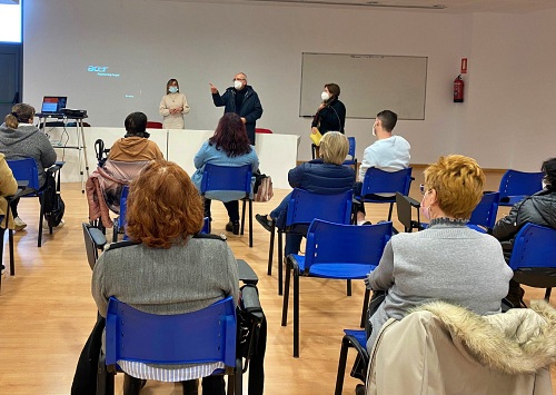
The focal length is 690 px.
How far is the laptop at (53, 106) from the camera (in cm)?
883.6
